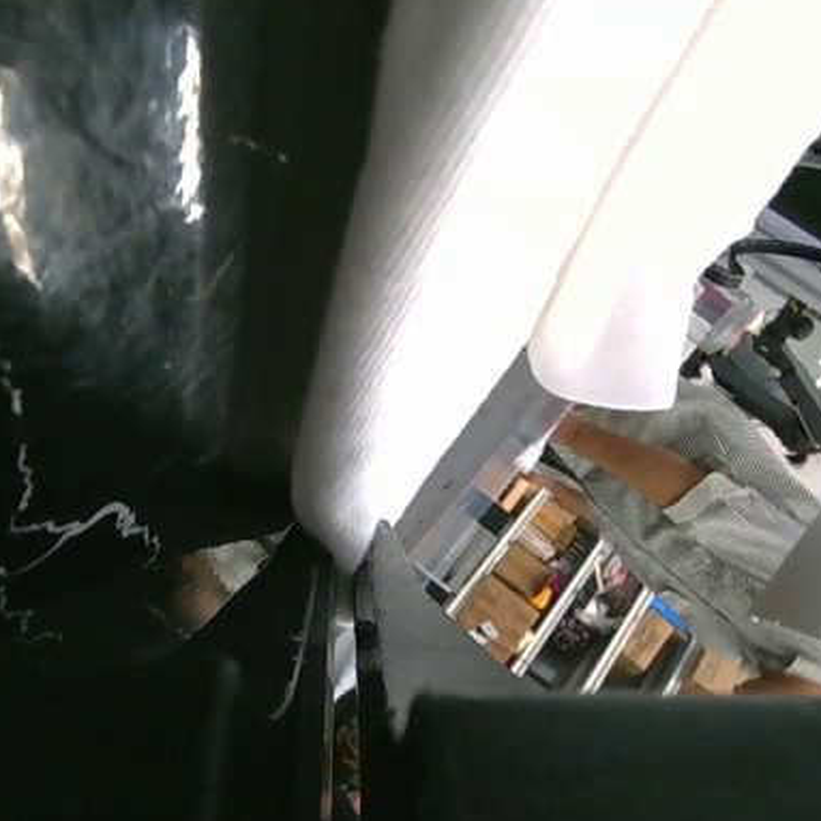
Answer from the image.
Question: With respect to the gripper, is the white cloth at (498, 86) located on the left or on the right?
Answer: It's right for the white cloth at (498, 86).

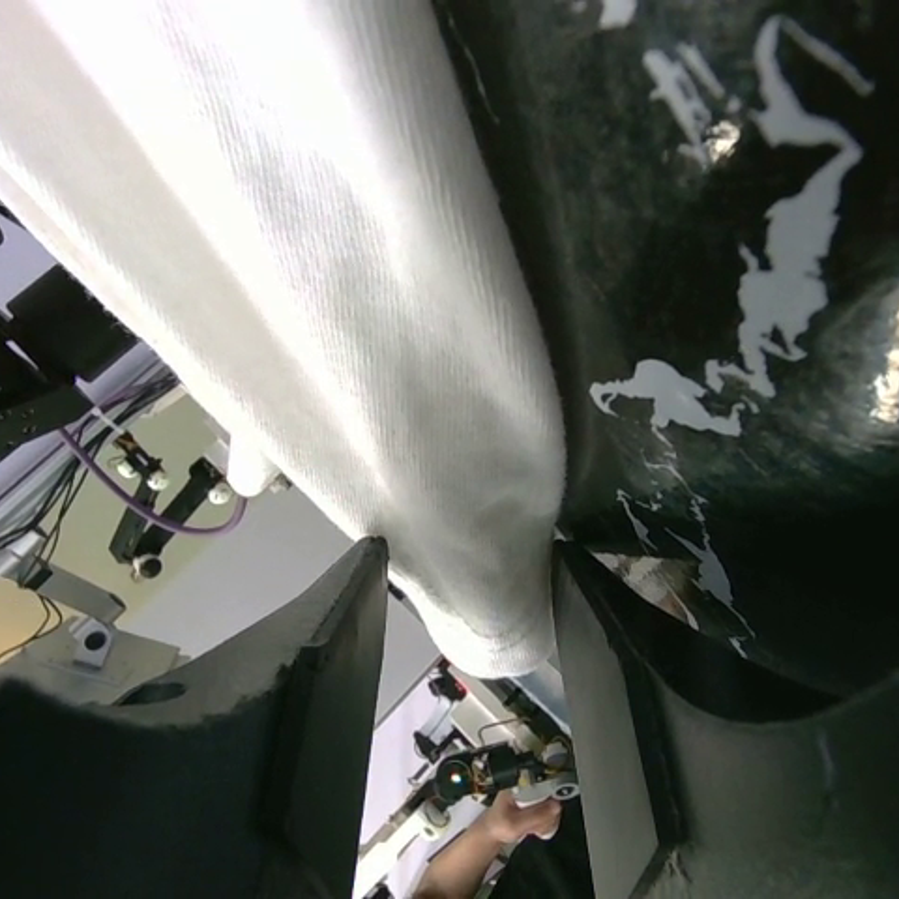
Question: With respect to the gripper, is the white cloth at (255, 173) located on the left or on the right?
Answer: It's left for the white cloth at (255, 173).

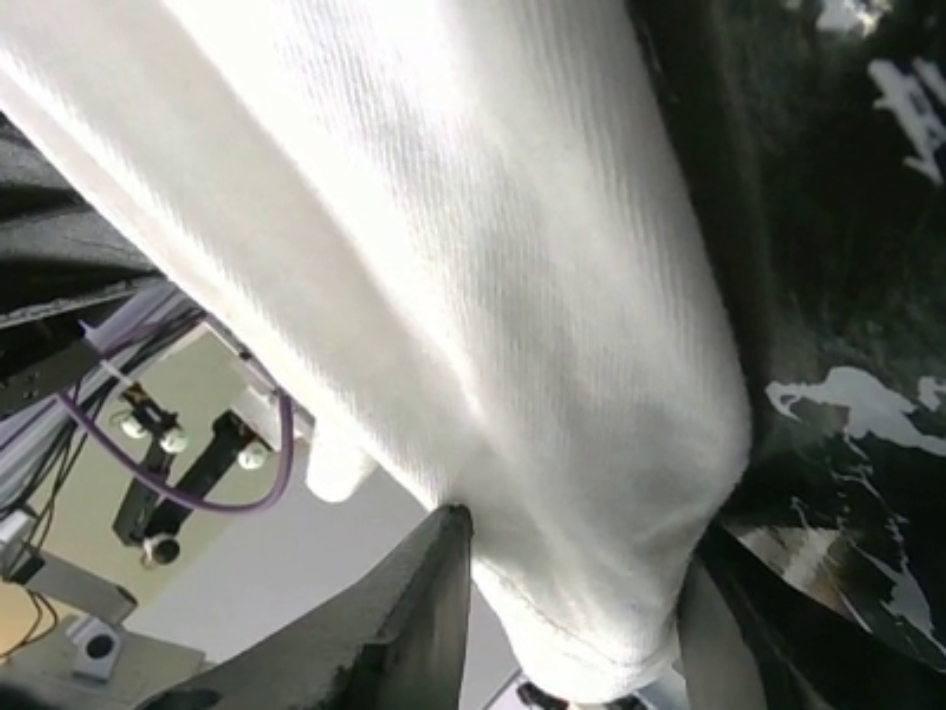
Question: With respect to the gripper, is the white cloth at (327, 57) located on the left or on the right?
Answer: It's left for the white cloth at (327, 57).

